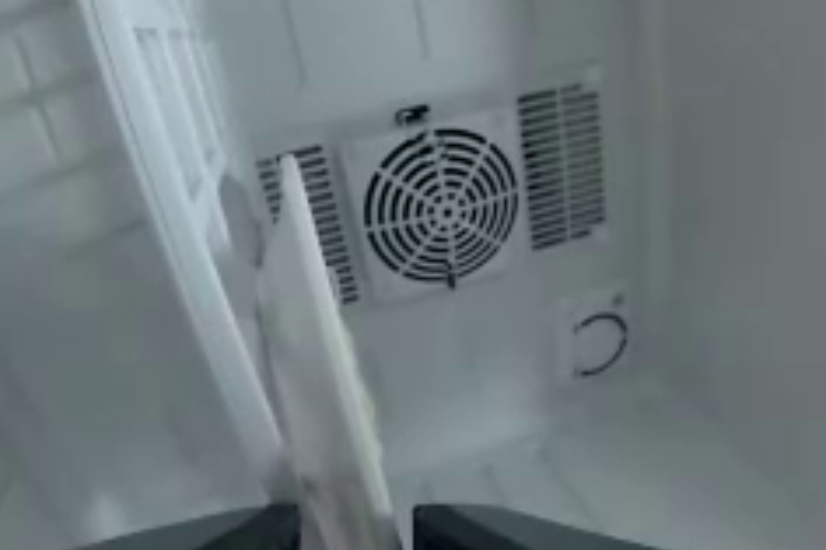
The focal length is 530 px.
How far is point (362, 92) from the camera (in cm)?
23.8
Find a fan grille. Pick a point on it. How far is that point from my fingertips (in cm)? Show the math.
Where the fingertips would meet: pixel (380, 491), depth ≈ 11.0 cm
Fan grille: pixel (446, 194), depth ≈ 25.8 cm
Ahead = object depth - fingertip depth = 25.8 - 11.0 = 14.8 cm
Right of the fingertips ≈ 4.3 cm
Down from the fingertips ≈ -8.0 cm
Straight-line distance = √(ahead² + right² + down²) = √(14.8² + 4.3² + (-8.0)²) = 17.4 cm
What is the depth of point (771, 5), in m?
0.169
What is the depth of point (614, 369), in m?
0.327
